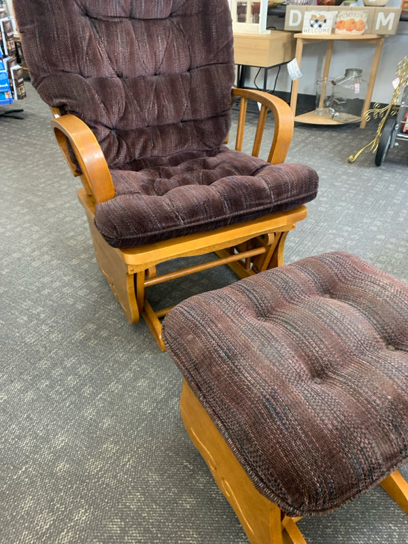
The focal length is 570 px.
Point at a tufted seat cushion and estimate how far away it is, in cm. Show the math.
Position in the image: (199, 196)
Endpoints: (95, 215), (315, 176)
Apparent size = √((315 − 95)² + (215 − 176)²) = 223 px
Physical size ≈ 55.9 cm
Depth = focal length × physical size / apparent size = 570 × 55.9 / 223 = 142.9 cm
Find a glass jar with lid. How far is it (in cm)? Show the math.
Position in the image: (348, 96)
Endpoints: (344, 122), (353, 68)
Apparent size = √((353 − 344)² + (122 − 68)²) = 55 px
Physical size ≈ 28.8 cm
Depth = focal length × physical size / apparent size = 570 × 28.8 / 55 = 298.5 cm
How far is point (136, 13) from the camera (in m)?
1.64
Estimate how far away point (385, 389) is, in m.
1.06
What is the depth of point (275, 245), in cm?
157.5
